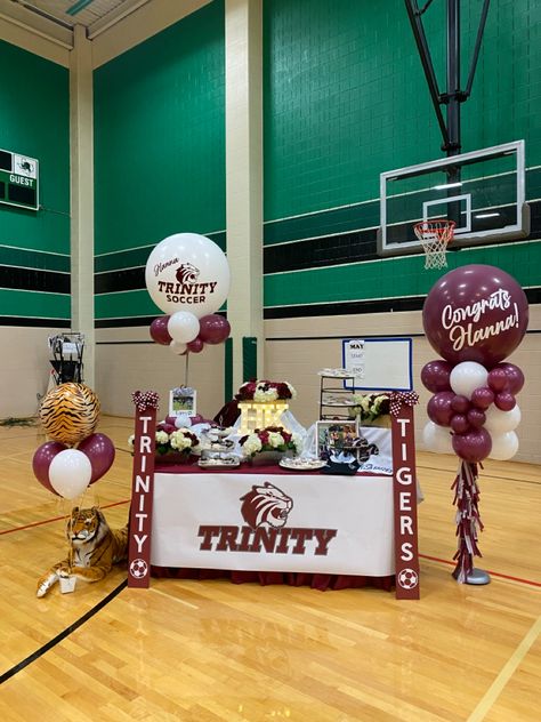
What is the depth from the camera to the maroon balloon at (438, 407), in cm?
277.3
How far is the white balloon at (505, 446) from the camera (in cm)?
275.4
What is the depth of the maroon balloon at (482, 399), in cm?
262.5
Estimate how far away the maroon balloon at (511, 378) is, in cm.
264.5
